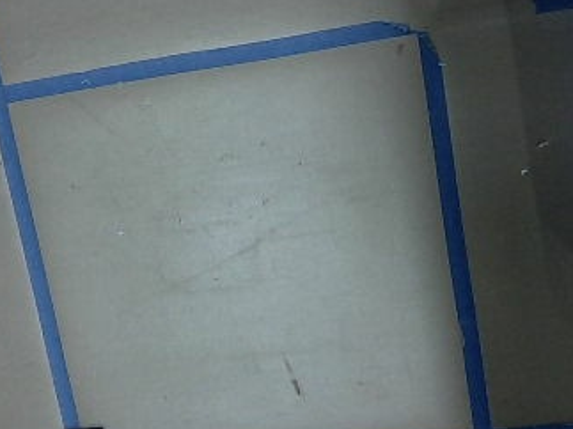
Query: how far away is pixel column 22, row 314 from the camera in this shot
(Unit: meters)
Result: The camera is 0.495 m from pixel column 22, row 314.
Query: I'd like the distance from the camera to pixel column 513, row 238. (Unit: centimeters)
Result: Its depth is about 45.1 cm.
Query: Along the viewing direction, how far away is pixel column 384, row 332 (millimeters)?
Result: About 473 mm from the camera.
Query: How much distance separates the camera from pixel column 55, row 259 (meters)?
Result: Approximately 0.483 m.
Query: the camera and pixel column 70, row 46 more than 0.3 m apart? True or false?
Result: true
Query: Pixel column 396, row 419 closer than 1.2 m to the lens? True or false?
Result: true
